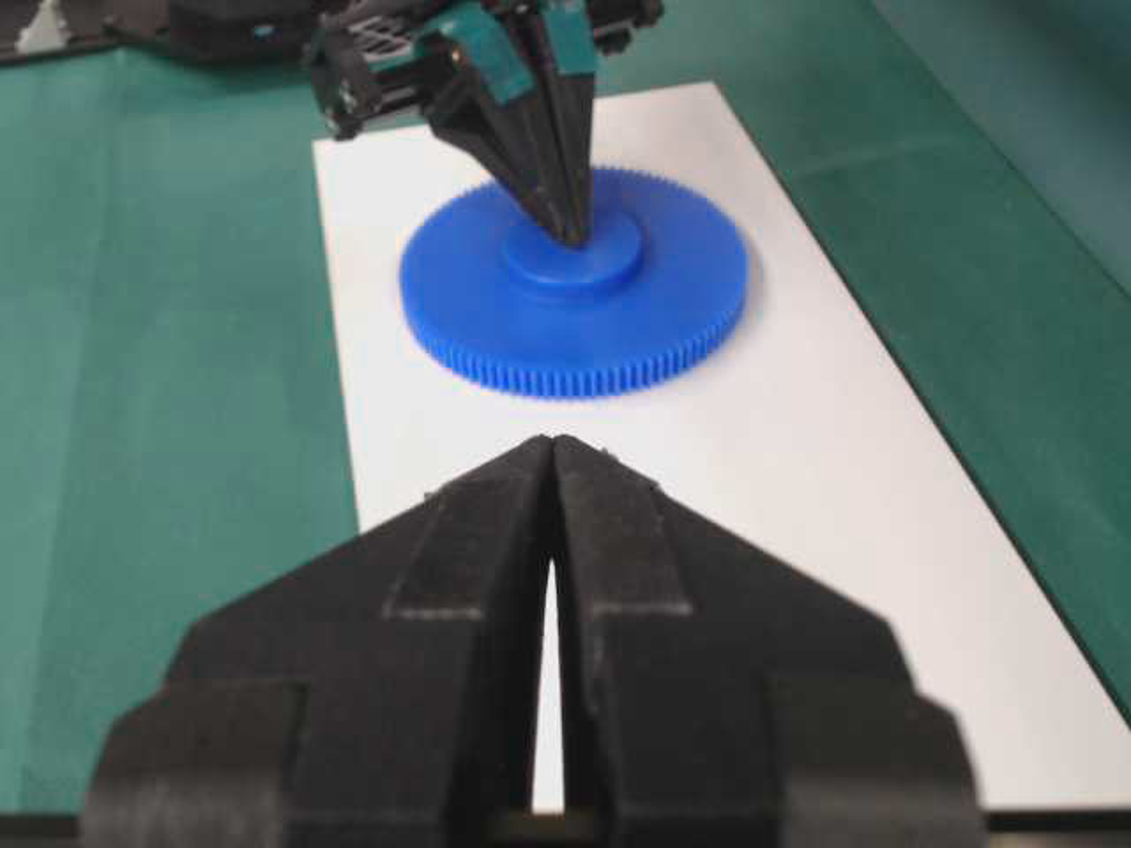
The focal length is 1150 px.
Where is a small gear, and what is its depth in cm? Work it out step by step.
Pixel: (532, 317)
Edges: (406, 310), (747, 261)
Size in the image = sqrt((747 - 406)**2 + (310 - 261)**2) = 345 px
Real size ~ 14.9 cm
Distance from the camera = focal length * real size / size in the image = 1150 * 14.9 / 345 = 49.7 cm
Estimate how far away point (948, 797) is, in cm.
6.5
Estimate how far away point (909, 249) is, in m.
0.529
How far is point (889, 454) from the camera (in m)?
0.435
